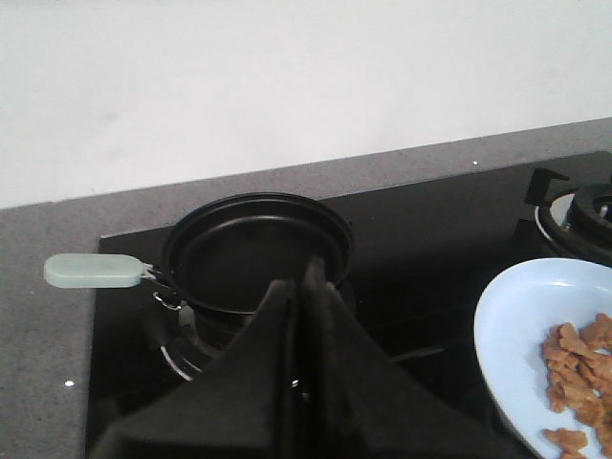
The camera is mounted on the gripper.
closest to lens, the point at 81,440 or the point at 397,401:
point at 397,401
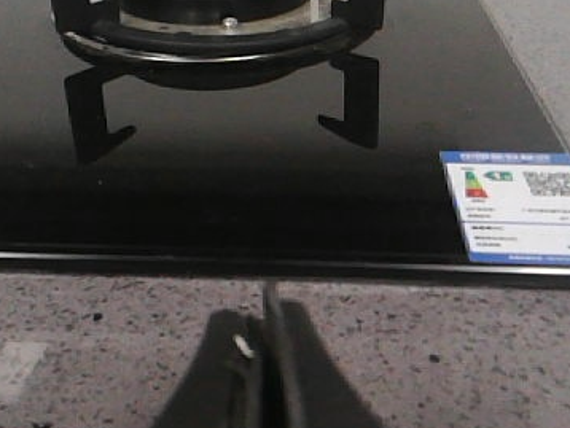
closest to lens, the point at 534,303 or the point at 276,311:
point at 276,311
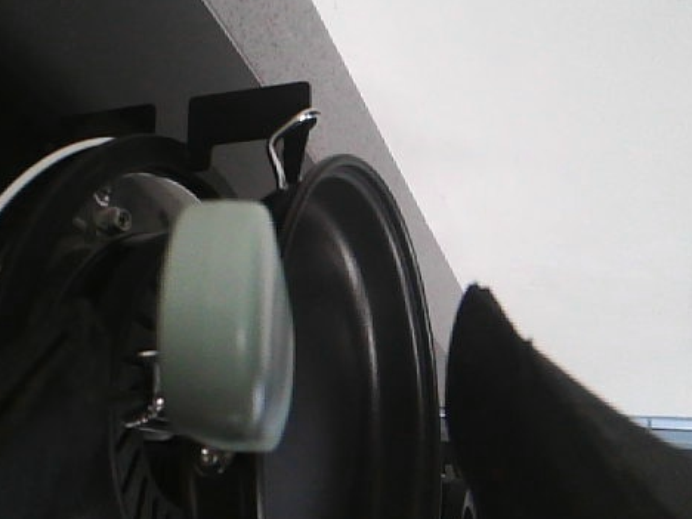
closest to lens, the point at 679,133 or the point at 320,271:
point at 320,271
